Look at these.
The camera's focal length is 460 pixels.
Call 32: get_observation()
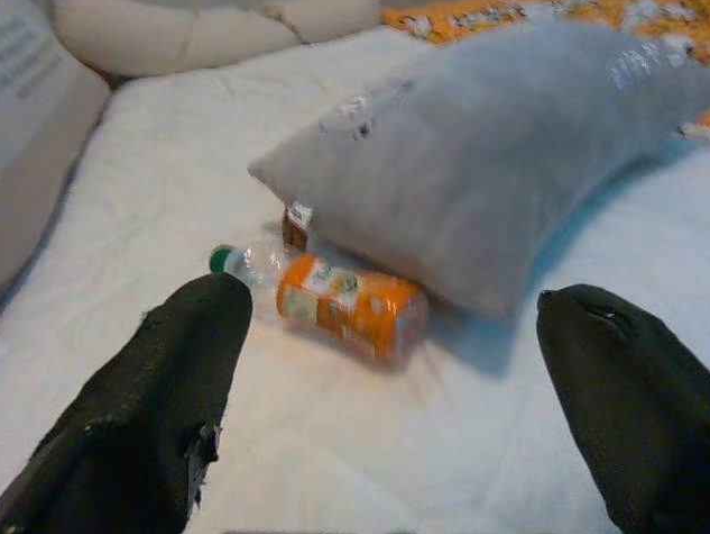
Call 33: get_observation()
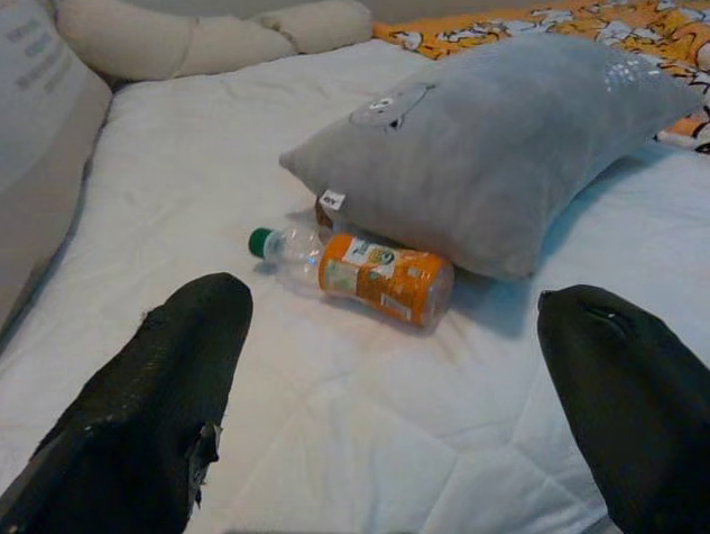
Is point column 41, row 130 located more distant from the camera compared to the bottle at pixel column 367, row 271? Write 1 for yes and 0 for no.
1
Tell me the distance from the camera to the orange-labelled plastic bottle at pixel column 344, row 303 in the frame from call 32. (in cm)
30.5
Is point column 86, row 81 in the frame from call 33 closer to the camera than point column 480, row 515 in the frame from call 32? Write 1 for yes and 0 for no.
0
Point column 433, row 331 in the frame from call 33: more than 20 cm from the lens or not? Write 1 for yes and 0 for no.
1
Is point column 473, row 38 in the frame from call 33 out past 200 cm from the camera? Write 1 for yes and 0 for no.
0
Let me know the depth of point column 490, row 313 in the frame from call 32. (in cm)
27.2
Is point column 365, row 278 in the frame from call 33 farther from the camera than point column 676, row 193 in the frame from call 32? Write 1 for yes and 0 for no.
0
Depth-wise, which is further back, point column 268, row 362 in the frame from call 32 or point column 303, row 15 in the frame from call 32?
point column 303, row 15 in the frame from call 32
